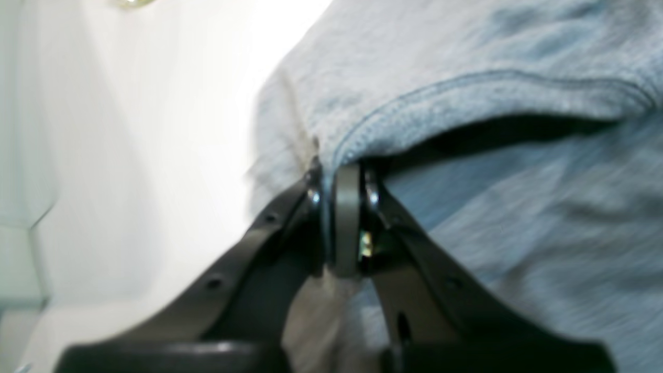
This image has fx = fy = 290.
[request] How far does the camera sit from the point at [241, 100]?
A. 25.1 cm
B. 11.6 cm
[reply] A.
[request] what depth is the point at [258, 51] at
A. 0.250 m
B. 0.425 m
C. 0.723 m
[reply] A.
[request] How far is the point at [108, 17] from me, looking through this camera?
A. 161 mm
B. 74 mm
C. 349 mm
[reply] C.
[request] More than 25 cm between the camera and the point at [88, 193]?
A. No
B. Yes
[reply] B.
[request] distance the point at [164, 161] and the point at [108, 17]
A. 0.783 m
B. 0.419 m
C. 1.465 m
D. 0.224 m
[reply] D.
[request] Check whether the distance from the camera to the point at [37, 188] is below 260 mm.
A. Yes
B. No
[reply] B.
